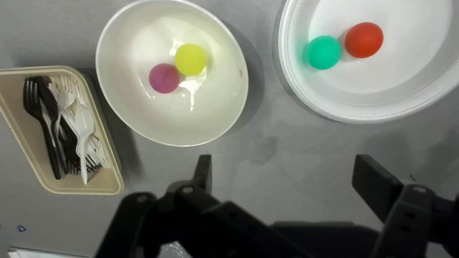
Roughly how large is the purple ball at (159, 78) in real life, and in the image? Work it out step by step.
Actual span ≈ 4.0 cm
Endpoints: (148, 78), (179, 78)
Span in the image = 179 − 148 = 31 px
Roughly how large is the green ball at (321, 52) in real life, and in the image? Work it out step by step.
Actual span ≈ 4.6 cm
Endpoints: (303, 52), (341, 52)
Span in the image = 341 − 303 = 38 px
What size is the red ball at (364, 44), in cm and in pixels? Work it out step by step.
Actual span ≈ 3.8 cm
Endpoints: (364, 22), (364, 57)
Span in the image = 57 − 22 = 35 px
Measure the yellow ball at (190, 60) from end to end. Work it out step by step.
Actual span ≈ 3.8 cm
Endpoints: (190, 43), (190, 75)
Span in the image = 75 − 43 = 32 px
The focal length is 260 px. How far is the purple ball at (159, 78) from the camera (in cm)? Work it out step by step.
Depth = focal length × actual span ÷ span in the image = 260 × 4.0 ÷ 31 = 33.5 cm
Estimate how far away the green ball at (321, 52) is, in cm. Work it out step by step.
Depth = focal length × actual span ÷ span in the image = 260 × 4.6 ÷ 38 = 31.5 cm
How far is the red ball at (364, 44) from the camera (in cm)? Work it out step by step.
Depth = focal length × actual span ÷ span in the image = 260 × 3.8 ÷ 35 = 28.2 cm
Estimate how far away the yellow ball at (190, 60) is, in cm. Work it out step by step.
Depth = focal length × actual span ÷ span in the image = 260 × 3.8 ÷ 32 = 30.9 cm
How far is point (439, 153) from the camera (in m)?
0.384
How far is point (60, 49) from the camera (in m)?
0.387
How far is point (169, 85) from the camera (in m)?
0.352
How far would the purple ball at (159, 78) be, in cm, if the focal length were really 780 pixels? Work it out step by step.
Depth = focal length × actual span ÷ span in the image = 780 × 4.0 ÷ 31 = 100.6 cm
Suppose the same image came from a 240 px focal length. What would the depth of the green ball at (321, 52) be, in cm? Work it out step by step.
Depth = focal length × actual span ÷ span in the image = 240 × 4.6 ÷ 38 = 29.1 cm
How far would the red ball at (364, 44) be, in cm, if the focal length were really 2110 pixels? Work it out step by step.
Depth = focal length × actual span ÷ span in the image = 2110 × 3.8 ÷ 35 = 229.1 cm
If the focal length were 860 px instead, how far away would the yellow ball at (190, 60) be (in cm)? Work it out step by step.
Depth = focal length × actual span ÷ span in the image = 860 × 3.8 ÷ 32 = 102.1 cm
